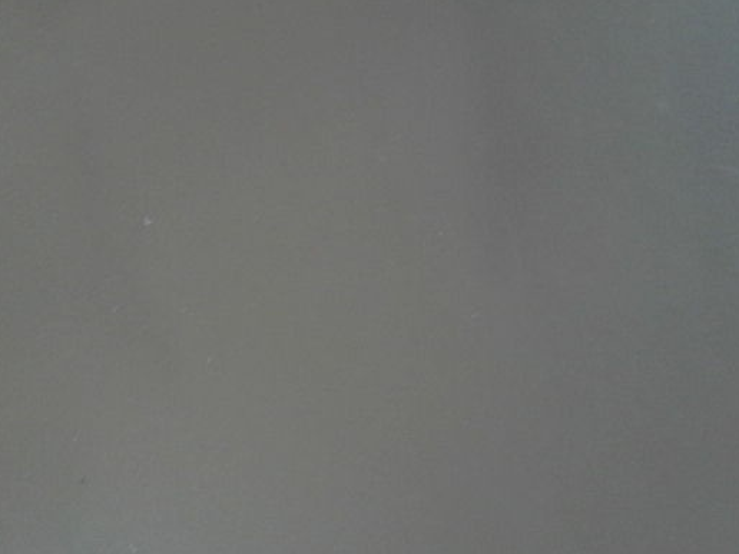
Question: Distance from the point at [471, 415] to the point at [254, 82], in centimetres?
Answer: Approximately 17.0 centimetres.

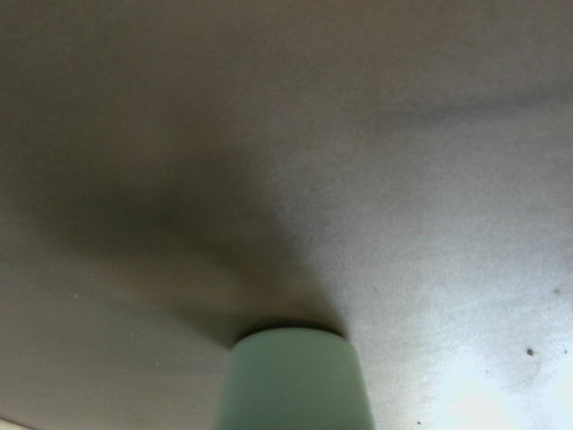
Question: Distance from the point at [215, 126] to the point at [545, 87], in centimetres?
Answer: Approximately 6.9 centimetres.

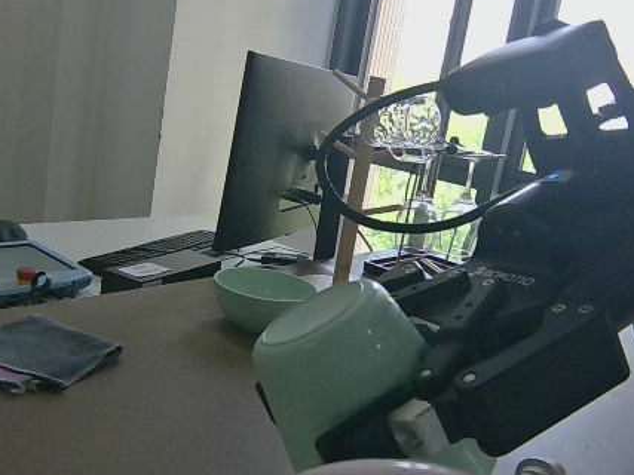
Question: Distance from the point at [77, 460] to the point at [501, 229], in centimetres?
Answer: Approximately 40.0 centimetres.

